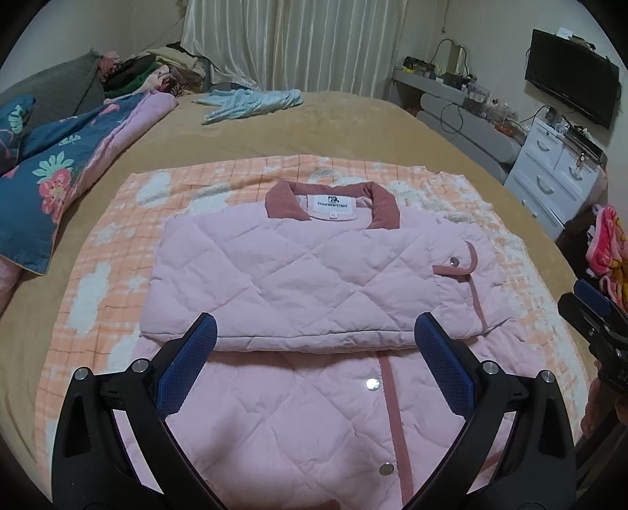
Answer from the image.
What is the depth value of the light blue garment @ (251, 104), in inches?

33.2 in

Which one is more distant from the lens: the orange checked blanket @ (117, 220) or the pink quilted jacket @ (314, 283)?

The orange checked blanket

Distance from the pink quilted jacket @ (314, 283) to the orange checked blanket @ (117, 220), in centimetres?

44.7 cm

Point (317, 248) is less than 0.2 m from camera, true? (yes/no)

No

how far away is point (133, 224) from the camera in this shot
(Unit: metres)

0.380 m

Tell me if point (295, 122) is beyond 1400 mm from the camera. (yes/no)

No

